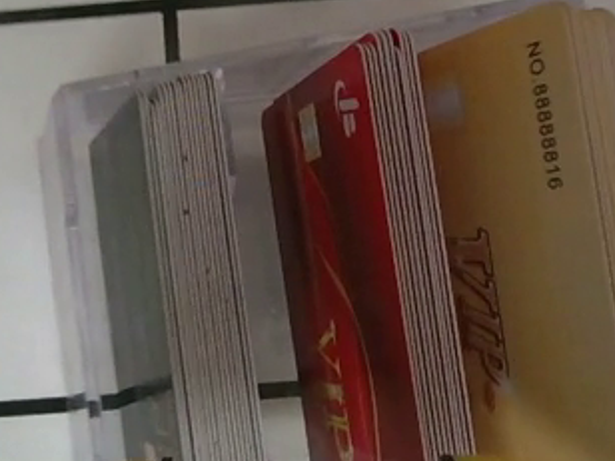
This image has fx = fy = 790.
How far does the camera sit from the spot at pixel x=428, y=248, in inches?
Roughly 5.2 in.
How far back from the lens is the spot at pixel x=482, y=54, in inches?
Roughly 5.5 in.
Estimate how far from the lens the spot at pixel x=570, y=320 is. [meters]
Roughly 0.128 m.
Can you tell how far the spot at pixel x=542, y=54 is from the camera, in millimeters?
Roughly 130 mm.
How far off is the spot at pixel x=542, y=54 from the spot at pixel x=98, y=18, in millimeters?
Roughly 119 mm.
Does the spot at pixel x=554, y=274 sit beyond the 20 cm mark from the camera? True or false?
False.
